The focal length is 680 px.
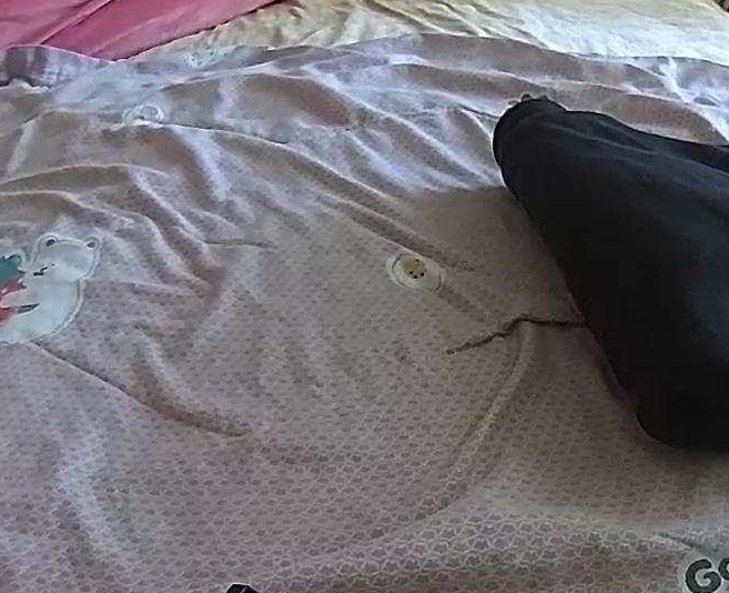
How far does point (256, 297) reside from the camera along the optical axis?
0.33 m

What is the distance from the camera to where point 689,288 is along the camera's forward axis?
0.23m

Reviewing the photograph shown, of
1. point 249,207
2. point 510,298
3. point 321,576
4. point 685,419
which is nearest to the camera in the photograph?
point 321,576

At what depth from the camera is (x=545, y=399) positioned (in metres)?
0.26

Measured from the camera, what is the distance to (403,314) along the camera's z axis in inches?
12.35

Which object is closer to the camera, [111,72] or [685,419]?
[685,419]

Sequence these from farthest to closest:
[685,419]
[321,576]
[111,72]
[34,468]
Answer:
[111,72] → [34,468] → [685,419] → [321,576]

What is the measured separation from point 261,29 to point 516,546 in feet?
2.69

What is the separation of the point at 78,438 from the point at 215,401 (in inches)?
2.36

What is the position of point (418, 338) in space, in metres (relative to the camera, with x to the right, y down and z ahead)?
(0.024, 0.018, 0.296)

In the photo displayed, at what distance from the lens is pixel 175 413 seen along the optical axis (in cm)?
26.6

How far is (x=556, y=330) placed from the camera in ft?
0.98

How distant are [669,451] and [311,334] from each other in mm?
161

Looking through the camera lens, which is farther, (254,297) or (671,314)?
(254,297)

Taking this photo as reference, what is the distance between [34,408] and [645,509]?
0.25m

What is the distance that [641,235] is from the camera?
0.26m

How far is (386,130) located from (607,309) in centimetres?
26.0

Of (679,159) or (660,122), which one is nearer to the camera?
(679,159)

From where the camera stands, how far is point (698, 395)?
0.21 meters

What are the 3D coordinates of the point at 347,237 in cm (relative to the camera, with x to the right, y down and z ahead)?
(-0.9, -3.2, 36.6)

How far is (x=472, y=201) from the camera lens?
15.65 inches

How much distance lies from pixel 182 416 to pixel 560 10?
3.027 feet

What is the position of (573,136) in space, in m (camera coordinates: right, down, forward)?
(0.105, -0.087, 0.342)
